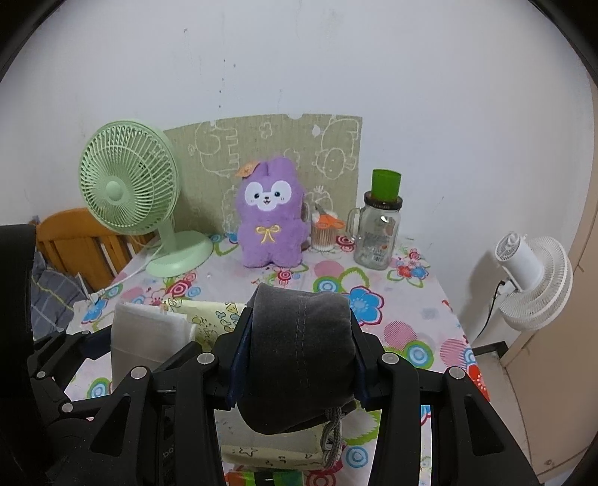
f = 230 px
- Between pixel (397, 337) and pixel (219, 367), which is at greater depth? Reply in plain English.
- The more distant is pixel (397, 337).
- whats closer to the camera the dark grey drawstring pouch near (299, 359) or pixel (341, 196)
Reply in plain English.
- I'd say the dark grey drawstring pouch near (299, 359).
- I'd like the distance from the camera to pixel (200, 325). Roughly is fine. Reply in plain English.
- It's 10 inches away.
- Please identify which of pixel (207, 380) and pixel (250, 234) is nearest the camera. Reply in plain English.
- Pixel (207, 380), it seems.
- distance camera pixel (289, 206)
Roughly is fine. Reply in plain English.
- Somewhere near 17 inches.
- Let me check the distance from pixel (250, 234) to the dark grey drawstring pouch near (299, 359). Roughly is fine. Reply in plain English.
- About 14 inches, straight-line.
